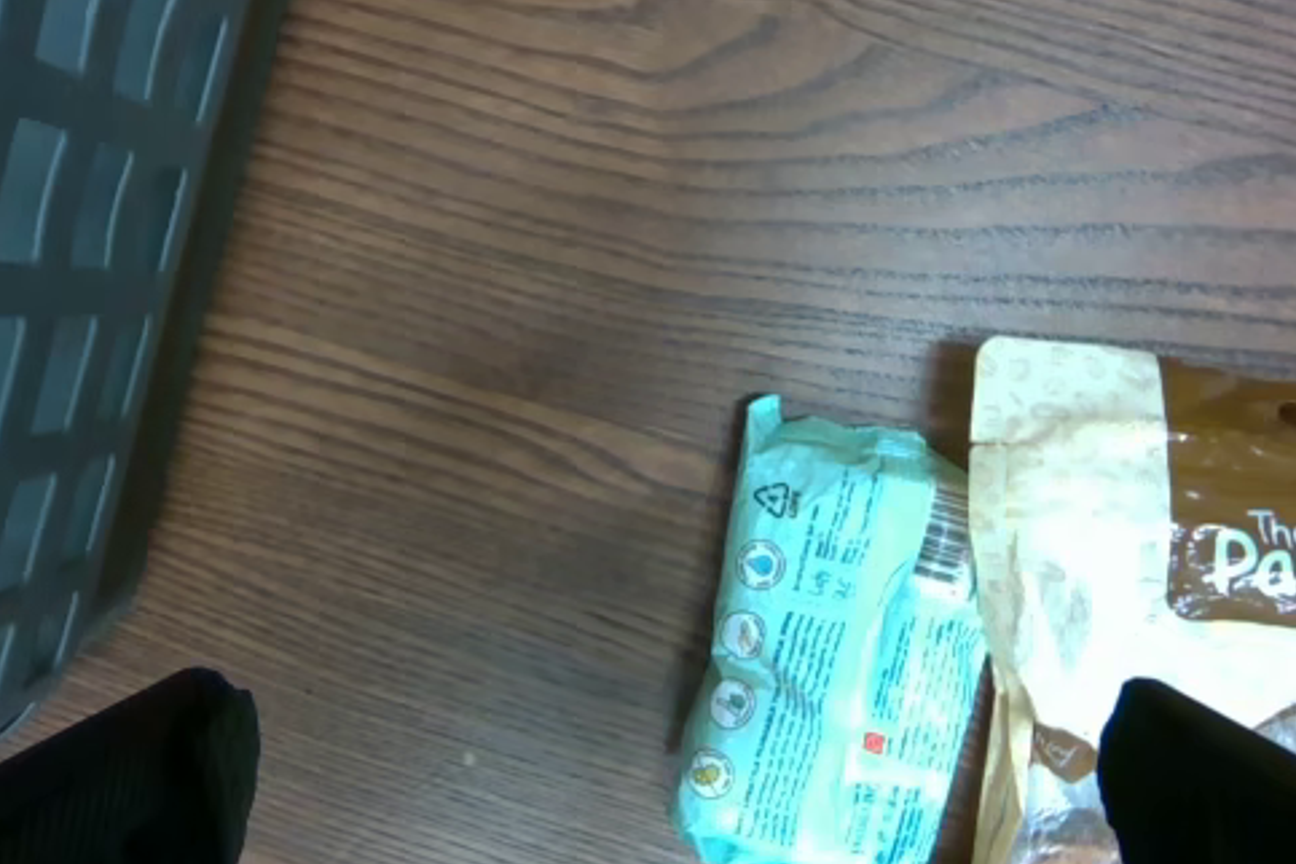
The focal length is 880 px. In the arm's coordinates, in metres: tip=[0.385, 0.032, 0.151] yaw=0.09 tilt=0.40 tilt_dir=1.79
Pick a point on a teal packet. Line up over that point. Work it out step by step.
Teal packet: pixel (833, 709)
Going straight down, the gripper lands at: (694, 499)
Gap right in the image: about 0.038 m
Gap up in the image: about -0.051 m
Image right, in the arm's axes = (cos(yaw), sin(yaw)) = (cos(0.09), sin(0.09)) = (0.996, 0.090)
Image up, in the arm's axes = (-sin(yaw), cos(yaw)) = (-0.090, 0.996)
Move = gap right * image right + gap up * image up = 0.038 * (0.996, 0.090) + (-0.051) * (-0.090, 0.996) = (0.042, -0.047) m
Goal = tip + move = (0.385, 0.032) + (0.042, -0.047) = (0.427, -0.015) m
Distance to move = sqrt(0.042^2 + (-0.047)^2) = 0.063 m
Already lined up (within 0.02 m)? 0.063 >= 0.02, so no
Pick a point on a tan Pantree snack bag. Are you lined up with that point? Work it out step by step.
Tan Pantree snack bag: pixel (1249, 532)
Going straight down, the gripper lands at: (694, 499)
Gap right in the image: about 0.126 m
Gap up in the image: about 0.003 m
Image right, in the arm's axes = (cos(yaw), sin(yaw)) = (cos(0.09), sin(0.09)) = (0.996, 0.090)
Image up, in the arm's axes = (-sin(yaw), cos(yaw)) = (-0.090, 0.996)
Move = gap right * image right + gap up * image up = 0.126 * (0.996, 0.090) + 0.003 * (-0.090, 0.996) = (0.125, 0.014) m
Goal = tip + move = (0.385, 0.032) + (0.125, 0.014) = (0.510, 0.046) m
Distance to move = sqrt(0.125^2 + 0.014^2) = 0.126 m
Lined up (within 0.02 m)? 0.126 >= 0.02, so no
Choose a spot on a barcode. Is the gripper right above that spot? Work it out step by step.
Barcode: pixel (945, 567)
Going straight down, the gripper lands at: (694, 499)
Gap right in the image: about 0.066 m
Gap up in the image: about -0.013 m
Image right, in the arm's axes = (cos(yaw), sin(yaw)) = (cos(0.09), sin(0.09)) = (0.996, 0.090)
Image up, in the arm's axes = (-sin(yaw), cos(yaw)) = (-0.090, 0.996)
Move = gap right * image right + gap up * image up = 0.066 * (0.996, 0.090) + (-0.013) * (-0.090, 0.996) = (0.067, -0.007) m
Goal = tip + move = (0.385, 0.032) + (0.067, -0.007) = (0.452, 0.025) m
Distance to move = sqrt(0.067^2 + (-0.007)^2) = 0.067 m
Lined up (within 0.02 m)? 0.067 >= 0.02, so no
